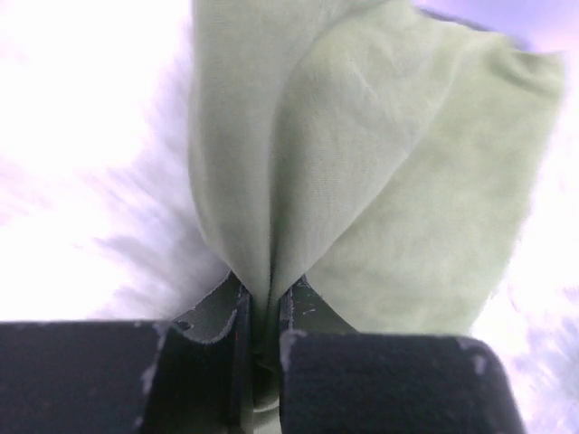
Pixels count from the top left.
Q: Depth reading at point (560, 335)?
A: 31.2 centimetres
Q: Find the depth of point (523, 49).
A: 21.5 centimetres
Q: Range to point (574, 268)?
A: 29.5 centimetres
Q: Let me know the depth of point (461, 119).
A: 21.6 centimetres
